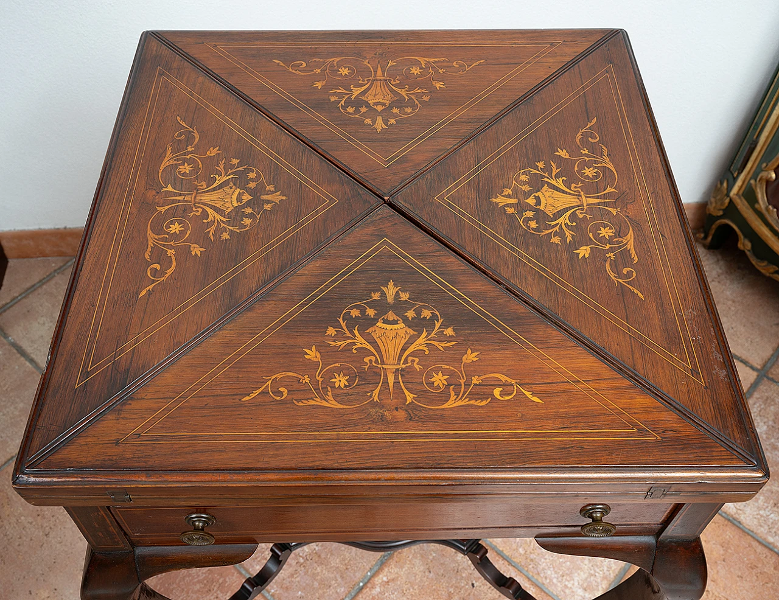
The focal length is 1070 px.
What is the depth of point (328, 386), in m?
0.796
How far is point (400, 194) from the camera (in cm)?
91.3
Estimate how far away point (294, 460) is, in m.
0.761
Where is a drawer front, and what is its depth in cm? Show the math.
Position in the image: (381, 519)
Edges: (124, 524), (669, 512)
Apparent size = √((669 − 124)² + (524 − 512)²) = 545 px
Physical size ≈ 43.0 cm
Distance = focal length × physical size / apparent size = 1070 × 43.0 / 545 = 84.4 cm
